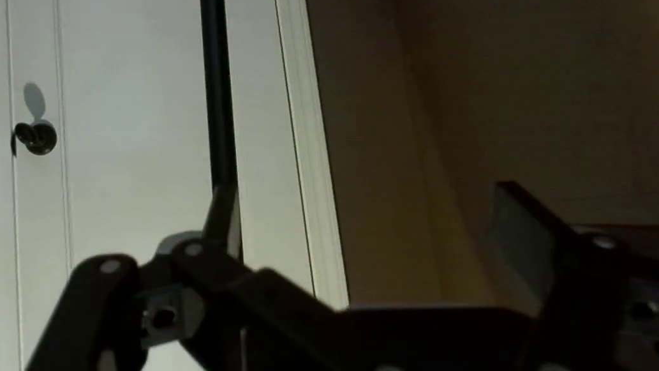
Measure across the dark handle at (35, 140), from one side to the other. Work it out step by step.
Real size ≈ 6.8 cm
Opposite edges: (35, 122), (35, 154)
Apparent size = 154 − 122 = 32 px
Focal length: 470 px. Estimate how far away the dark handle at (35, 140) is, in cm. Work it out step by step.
Distance = focal length × real size ÷ apparent size = 470 × 6.8 ÷ 32 = 99.9 cm
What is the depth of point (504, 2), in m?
0.65
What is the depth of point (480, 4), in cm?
70.2
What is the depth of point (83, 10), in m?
1.04
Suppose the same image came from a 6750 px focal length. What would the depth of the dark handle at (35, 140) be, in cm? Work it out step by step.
Distance = focal length × real size ÷ apparent size = 6750 × 6.8 ÷ 32 = 1434.4 cm
